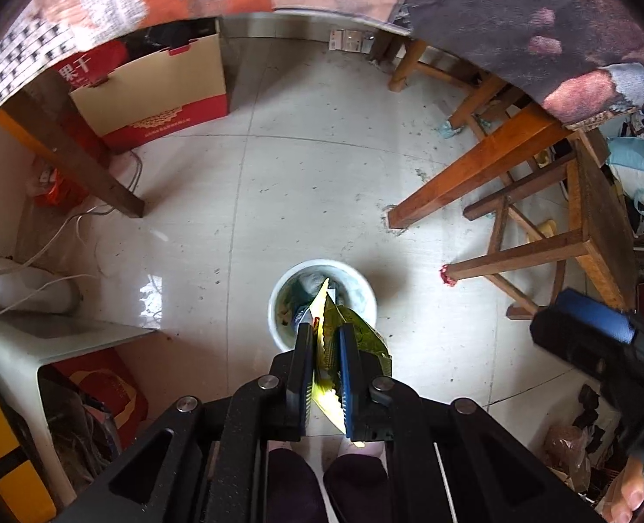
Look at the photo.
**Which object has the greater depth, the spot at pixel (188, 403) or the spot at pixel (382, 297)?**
the spot at pixel (382, 297)

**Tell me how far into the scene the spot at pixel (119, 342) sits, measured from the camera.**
around 36.0 cm

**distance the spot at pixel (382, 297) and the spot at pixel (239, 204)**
around 39.9 cm

